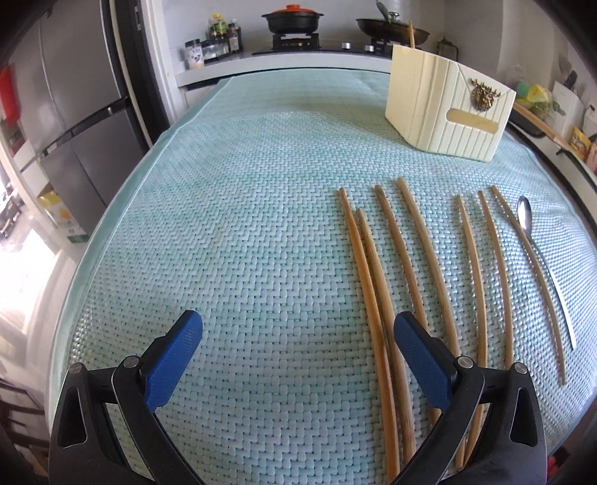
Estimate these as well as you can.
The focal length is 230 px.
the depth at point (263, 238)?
I'd estimate 0.165 m.
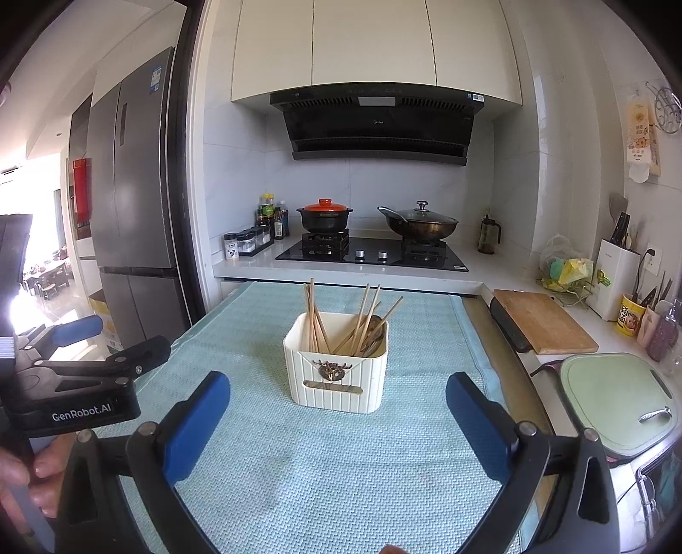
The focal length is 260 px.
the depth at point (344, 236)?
I'd estimate 1.167 m.
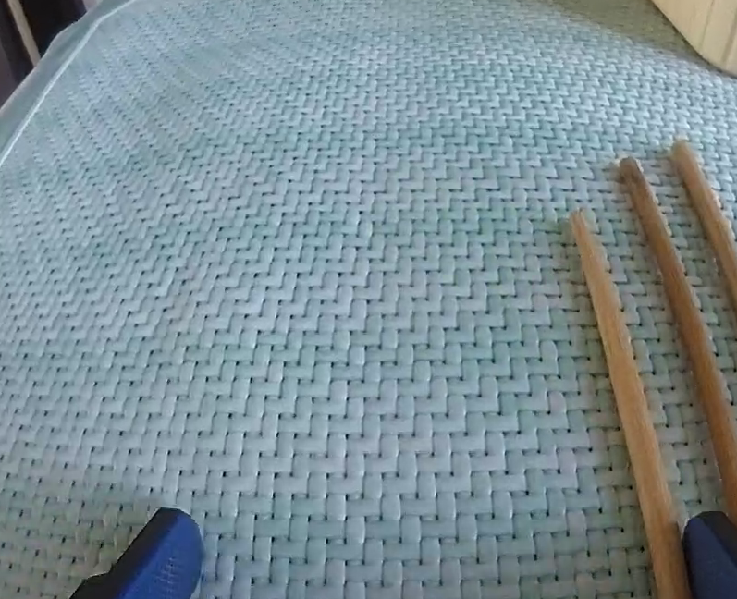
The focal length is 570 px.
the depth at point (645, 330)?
I'd estimate 0.133 m.
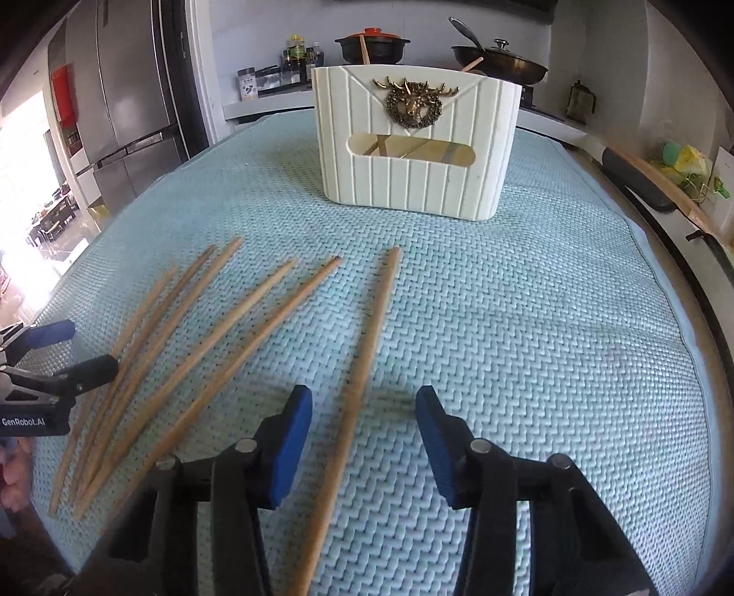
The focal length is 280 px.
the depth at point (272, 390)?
I'd estimate 0.129 m.
